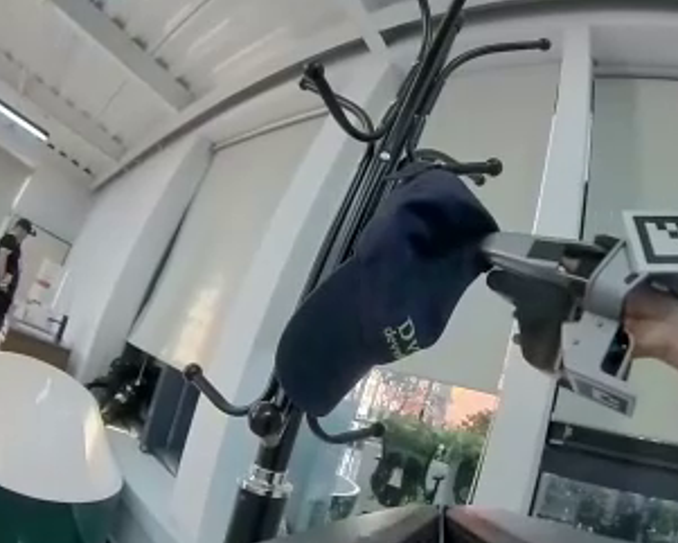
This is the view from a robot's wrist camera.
**Question:** Need the camera-distance difference: the spot at pixel <573, 226> minus the cap at <384, 294>. In centimetres, please. Leave out the unit.
**Answer:** 38.2

**Question:** Need the camera-distance difference: the spot at pixel <174, 334> minus the spot at pixel <616, 48>. In centimetres, please. Leave out the unit.
**Answer:** 94.2

**Question:** Need the camera-distance difference: the spot at pixel <266, 127> minus the spot at pixel <516, 357>. In centimetres, please. Leave out the unit.
**Answer:** 182.4

**Question:** Need the camera-distance difference: the spot at pixel <158, 305> minus the spot at pixel <320, 75>. In centimetres, please. Leave out the unit.
**Answer:** 188.7

**Question:** Estimate the real-world distance between the spot at pixel <174, 334> and the spot at pixel <516, 357>. In centimetres, please. Leave out the unit.
**Answer:** 186.6

**Question:** What distance is there between the cap at <384, 294> and the spot at pixel <266, 127>, in centimetres? Leave out the unit.
**Answer:** 243.9

**Question:** Based on this photo, what's the distance between the spot at pixel <320, 75> and the spot at pixel <573, 226>, in centimetres? Leave out the unit.
**Answer:** 63.1

